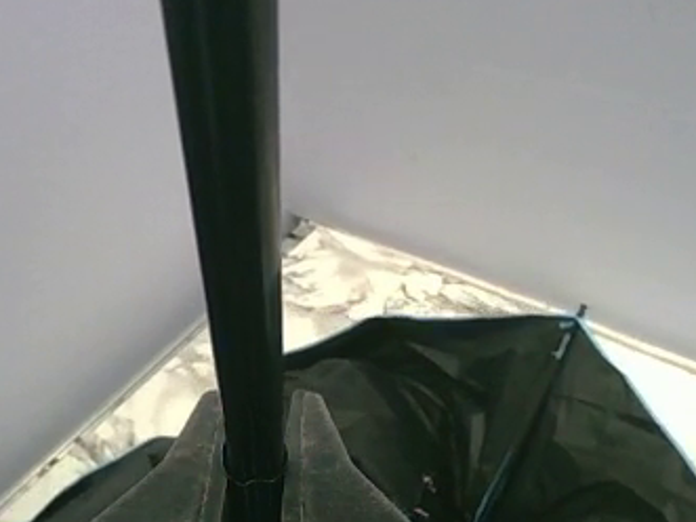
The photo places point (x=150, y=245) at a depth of 86 cm.
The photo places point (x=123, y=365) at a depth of 87 cm.
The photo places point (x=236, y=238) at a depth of 7 cm.
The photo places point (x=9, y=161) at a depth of 71 cm.
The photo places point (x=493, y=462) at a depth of 43 cm.
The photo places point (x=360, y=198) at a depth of 89 cm.
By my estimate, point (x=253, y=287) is 8 cm from the camera.
